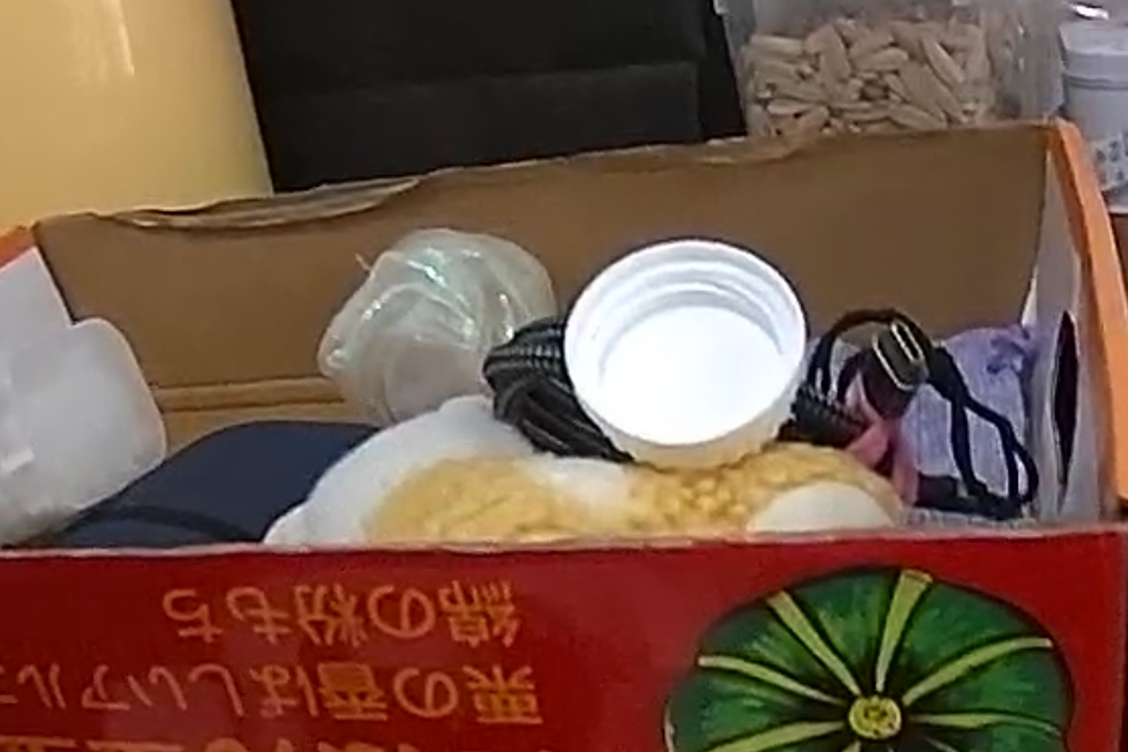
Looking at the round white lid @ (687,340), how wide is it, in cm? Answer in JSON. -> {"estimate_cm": 4.1}
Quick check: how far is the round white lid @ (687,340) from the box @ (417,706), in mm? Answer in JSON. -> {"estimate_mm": 80}
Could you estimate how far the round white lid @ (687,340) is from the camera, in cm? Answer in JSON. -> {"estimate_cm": 26.0}
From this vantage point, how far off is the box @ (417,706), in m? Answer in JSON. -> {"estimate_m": 0.228}
